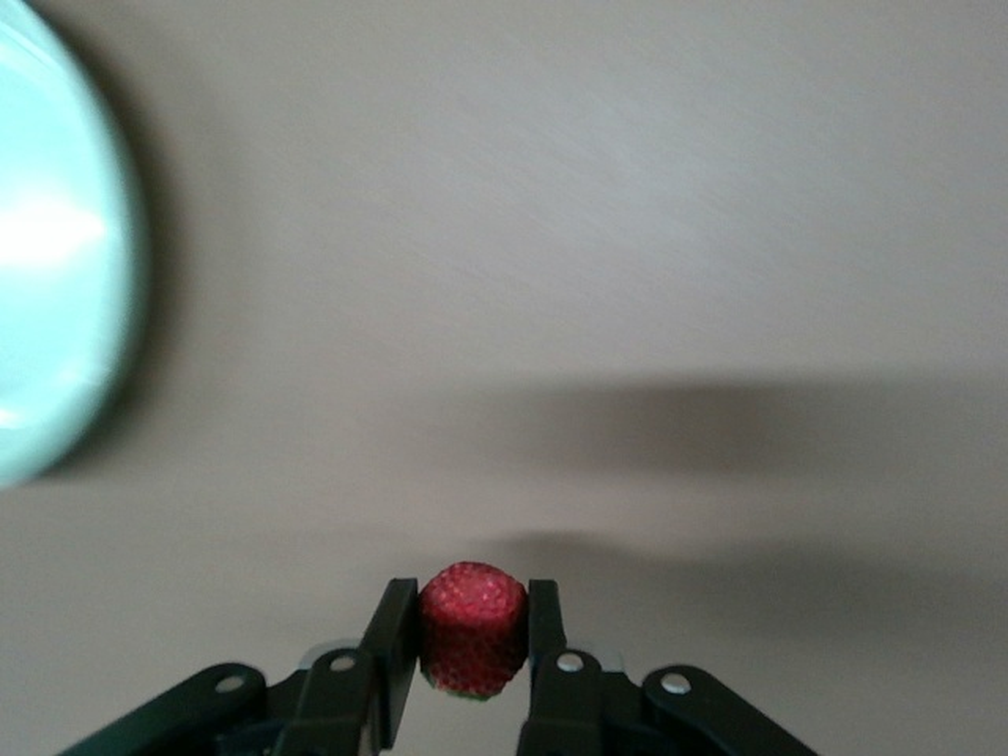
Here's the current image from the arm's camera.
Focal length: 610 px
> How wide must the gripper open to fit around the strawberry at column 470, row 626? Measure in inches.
1.0 in
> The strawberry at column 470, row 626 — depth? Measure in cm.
13.4 cm
